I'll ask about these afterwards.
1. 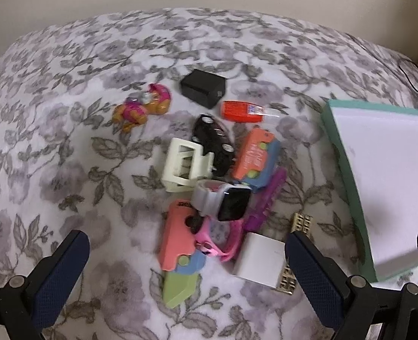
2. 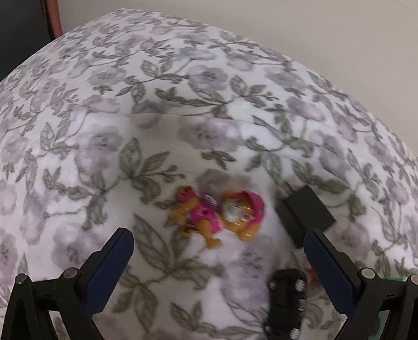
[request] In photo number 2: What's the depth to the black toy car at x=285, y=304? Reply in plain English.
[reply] Roughly 5.2 inches from the viewpoint.
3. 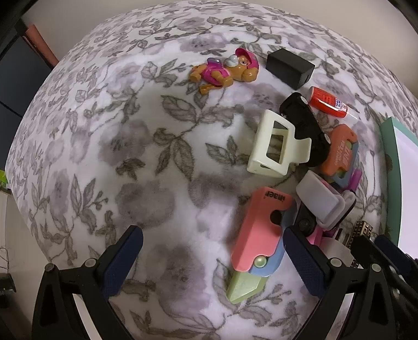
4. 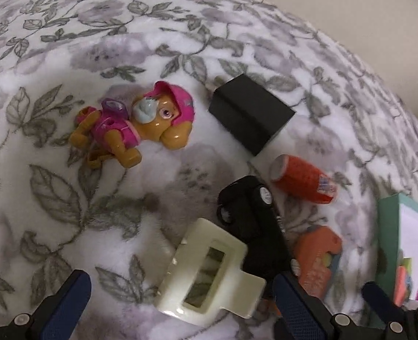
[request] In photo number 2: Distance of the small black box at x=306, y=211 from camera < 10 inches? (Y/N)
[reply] Y.
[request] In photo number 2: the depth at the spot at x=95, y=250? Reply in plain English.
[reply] I'd estimate 6.4 inches.
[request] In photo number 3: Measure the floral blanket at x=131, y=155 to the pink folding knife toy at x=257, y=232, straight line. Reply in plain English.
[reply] The distance is about 5.7 inches.
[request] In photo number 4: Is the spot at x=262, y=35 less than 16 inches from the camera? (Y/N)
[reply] Y.
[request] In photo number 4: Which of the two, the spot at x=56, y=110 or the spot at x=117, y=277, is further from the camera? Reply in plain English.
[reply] The spot at x=56, y=110 sits farther back.
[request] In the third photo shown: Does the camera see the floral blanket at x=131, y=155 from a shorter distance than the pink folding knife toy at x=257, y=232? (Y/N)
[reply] N.
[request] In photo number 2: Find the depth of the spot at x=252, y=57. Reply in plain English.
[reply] It's roughly 13.3 inches from the lens.
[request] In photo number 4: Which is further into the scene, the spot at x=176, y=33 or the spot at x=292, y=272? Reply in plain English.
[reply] The spot at x=176, y=33 is deeper.
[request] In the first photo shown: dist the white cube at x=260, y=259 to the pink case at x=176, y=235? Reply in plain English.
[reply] Somewhere around 3.1 inches.
